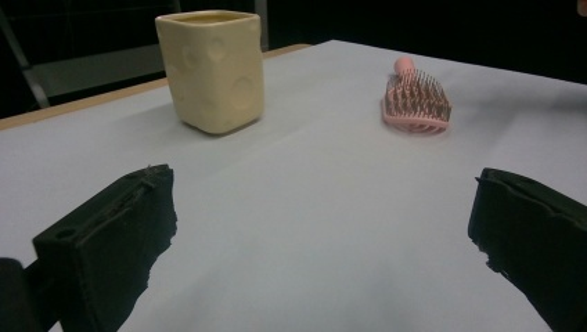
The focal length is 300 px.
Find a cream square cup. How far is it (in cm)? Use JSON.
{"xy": [212, 67], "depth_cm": 27.3}
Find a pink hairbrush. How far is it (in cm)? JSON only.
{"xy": [416, 101], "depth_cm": 34.3}
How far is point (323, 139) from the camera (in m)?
0.32
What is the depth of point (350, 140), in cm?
31.6
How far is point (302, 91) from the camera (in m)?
0.43
